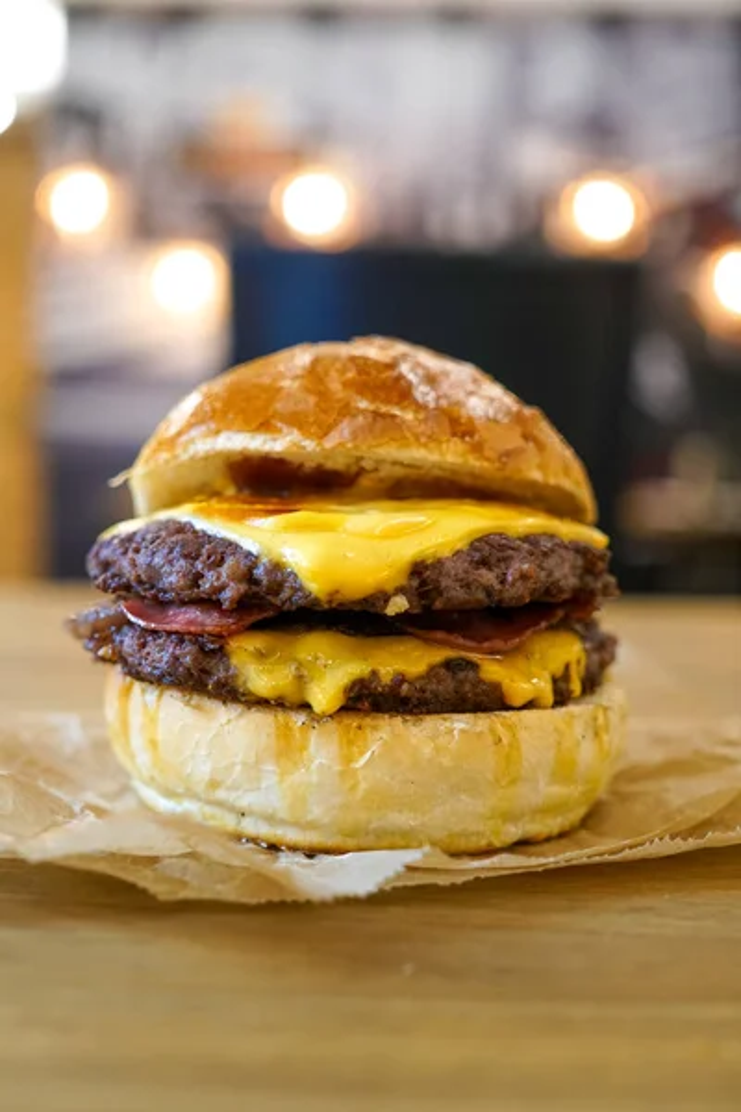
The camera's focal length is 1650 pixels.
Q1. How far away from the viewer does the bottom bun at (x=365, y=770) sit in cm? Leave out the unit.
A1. 33.1

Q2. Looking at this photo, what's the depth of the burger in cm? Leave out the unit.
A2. 33.0

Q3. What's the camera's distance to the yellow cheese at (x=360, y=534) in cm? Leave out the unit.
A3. 33.0

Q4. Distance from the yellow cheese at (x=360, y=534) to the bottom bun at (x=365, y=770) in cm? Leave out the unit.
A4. 4.7

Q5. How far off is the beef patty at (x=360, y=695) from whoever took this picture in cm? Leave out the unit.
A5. 33.5

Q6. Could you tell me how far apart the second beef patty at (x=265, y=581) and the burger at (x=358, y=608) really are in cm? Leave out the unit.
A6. 2.0

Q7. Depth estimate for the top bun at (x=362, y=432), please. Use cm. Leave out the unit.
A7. 34.4

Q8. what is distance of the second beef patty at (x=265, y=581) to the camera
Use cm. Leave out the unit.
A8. 33.3

